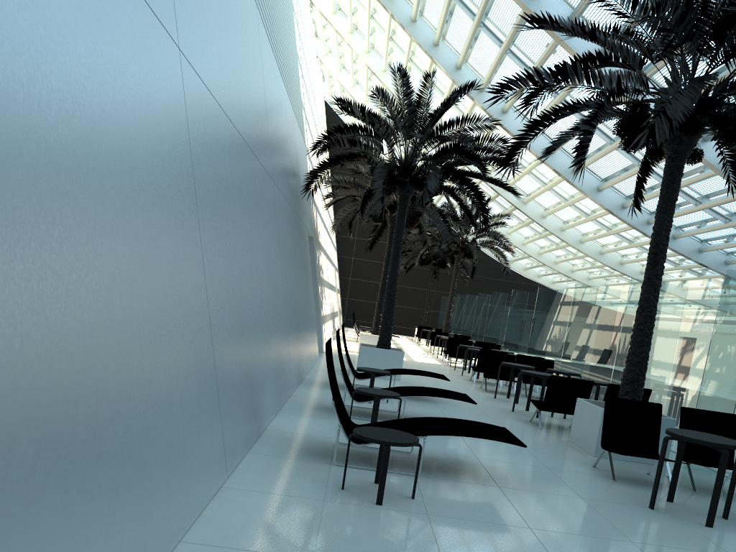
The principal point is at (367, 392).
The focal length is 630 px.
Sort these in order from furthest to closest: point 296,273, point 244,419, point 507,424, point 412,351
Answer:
point 412,351, point 296,273, point 507,424, point 244,419

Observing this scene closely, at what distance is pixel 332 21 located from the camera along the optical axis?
24.5 meters

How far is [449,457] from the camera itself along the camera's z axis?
703cm

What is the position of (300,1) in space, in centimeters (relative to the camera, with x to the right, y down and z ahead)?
(-221, -1272, 2036)

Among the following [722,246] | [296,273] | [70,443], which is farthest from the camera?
[722,246]

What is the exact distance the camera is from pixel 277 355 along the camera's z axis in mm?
8585

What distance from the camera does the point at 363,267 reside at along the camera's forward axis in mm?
38299

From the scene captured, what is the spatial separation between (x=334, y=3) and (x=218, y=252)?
74.6 feet

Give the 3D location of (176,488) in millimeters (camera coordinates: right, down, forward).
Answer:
(-1149, 574, 3758)

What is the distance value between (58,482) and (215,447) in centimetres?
240

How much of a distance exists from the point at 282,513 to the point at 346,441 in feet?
8.65

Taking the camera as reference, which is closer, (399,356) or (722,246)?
(399,356)

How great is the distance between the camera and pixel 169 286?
3.93 metres

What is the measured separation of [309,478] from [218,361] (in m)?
1.27

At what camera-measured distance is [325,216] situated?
2675cm

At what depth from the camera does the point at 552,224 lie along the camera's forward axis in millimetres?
25681

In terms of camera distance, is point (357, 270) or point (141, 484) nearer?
point (141, 484)

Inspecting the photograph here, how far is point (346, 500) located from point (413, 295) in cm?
3441

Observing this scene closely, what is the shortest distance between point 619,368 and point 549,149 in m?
3.91

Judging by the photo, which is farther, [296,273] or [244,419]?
[296,273]

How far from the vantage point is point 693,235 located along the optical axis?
18.8 m

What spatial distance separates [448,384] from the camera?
14637mm

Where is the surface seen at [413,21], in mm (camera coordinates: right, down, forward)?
(1373, -11171, 18848)
